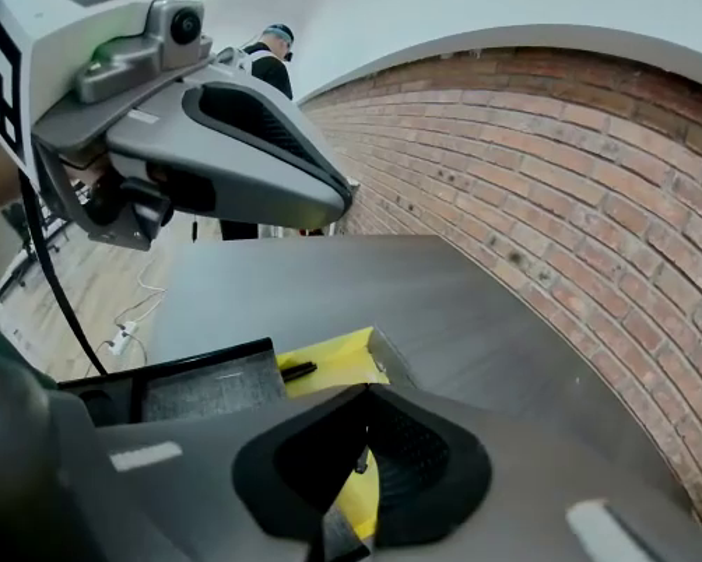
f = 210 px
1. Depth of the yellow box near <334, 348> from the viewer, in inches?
~10.7 inches
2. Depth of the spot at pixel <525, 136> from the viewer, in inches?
~15.6 inches
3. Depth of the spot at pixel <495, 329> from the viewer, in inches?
~14.8 inches
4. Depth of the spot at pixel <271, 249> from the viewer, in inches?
~19.1 inches
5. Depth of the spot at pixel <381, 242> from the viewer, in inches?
~23.9 inches
